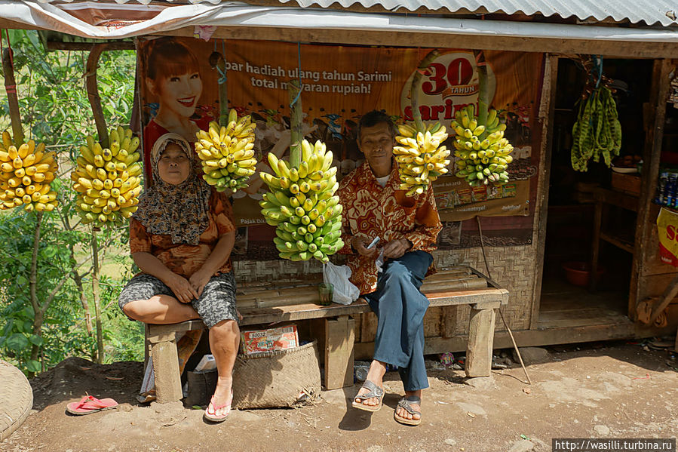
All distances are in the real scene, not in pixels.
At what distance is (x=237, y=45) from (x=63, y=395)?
2.81 metres

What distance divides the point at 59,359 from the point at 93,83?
4259mm

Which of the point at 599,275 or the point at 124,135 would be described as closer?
the point at 124,135

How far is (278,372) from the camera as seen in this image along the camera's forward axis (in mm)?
3877

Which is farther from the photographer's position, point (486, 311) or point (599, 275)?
point (599, 275)

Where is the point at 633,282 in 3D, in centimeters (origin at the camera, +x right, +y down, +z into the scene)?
(273, 53, 527)

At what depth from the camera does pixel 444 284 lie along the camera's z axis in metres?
4.41

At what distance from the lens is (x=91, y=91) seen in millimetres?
3543

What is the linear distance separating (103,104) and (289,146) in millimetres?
2786

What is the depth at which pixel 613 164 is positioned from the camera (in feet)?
18.7

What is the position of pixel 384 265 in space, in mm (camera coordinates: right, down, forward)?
(323, 280, 4051)

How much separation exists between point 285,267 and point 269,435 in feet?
4.57

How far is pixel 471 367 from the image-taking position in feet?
14.6

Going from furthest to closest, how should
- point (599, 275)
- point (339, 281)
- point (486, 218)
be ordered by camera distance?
point (599, 275) > point (486, 218) > point (339, 281)

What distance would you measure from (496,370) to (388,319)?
4.94 ft

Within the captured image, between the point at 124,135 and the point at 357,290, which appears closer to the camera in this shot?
the point at 124,135

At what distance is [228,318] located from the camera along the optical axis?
11.9 feet

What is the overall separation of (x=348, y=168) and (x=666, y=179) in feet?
8.96

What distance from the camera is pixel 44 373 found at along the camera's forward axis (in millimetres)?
4711

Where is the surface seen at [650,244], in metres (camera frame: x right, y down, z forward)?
(2.82, 0.16, 5.13)

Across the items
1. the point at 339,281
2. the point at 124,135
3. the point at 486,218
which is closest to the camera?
the point at 124,135

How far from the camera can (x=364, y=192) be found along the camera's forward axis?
415 centimetres

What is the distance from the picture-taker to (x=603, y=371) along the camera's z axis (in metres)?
4.75
